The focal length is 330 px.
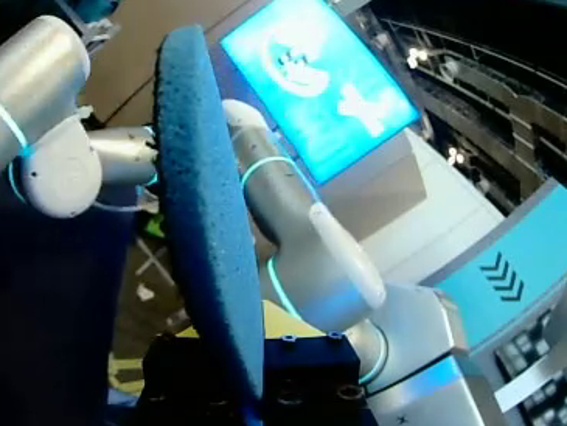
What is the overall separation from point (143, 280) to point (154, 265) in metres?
0.180

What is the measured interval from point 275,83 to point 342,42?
42.8cm

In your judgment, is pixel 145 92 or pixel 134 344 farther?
pixel 145 92

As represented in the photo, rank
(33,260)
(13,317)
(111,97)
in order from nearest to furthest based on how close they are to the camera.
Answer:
(13,317) → (33,260) → (111,97)

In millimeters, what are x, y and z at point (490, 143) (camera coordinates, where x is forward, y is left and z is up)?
(5276, -3968, 1184)

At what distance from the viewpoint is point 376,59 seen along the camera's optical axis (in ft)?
4.949

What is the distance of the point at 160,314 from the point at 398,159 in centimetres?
206.9

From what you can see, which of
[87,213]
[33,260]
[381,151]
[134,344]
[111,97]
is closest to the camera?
[33,260]

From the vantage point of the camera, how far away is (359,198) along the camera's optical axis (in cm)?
266.4

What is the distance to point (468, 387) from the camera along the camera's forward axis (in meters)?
0.332

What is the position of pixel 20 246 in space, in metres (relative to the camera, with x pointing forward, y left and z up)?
(0.507, 0.524, -0.085)

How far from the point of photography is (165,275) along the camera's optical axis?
206.3 centimetres

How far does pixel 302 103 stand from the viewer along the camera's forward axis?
5.448 ft

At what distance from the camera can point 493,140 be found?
5.215 metres

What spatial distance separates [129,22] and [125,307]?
179.9 centimetres

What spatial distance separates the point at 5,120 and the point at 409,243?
3025mm

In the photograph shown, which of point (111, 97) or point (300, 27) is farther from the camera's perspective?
point (111, 97)

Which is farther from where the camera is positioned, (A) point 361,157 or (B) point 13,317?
(A) point 361,157

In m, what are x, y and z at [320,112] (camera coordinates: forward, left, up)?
(1.640, -0.198, 0.514)

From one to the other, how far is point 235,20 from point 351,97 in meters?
0.998

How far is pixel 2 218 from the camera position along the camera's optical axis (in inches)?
19.16

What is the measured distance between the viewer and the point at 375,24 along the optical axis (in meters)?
6.037

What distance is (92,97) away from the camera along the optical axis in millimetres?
1961
